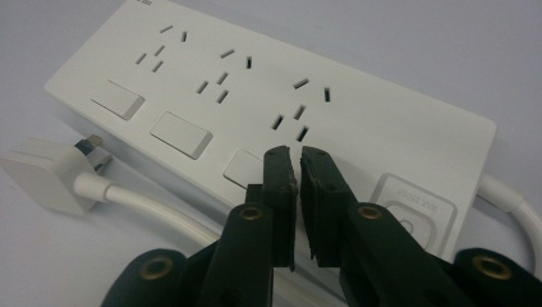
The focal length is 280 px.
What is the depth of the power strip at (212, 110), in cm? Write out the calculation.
Real size ≈ 21.2 cm
Edges: (70, 59), (469, 205)
Size in pixels = √((469 - 70)² + (205 - 59)²) = 425 px
Depth = focal length · real size / size in pixels = 280 · 21.2 / 425 = 14.0 cm
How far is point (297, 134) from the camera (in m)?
0.12
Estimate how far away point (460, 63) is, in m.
0.15
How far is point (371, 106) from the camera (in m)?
0.12
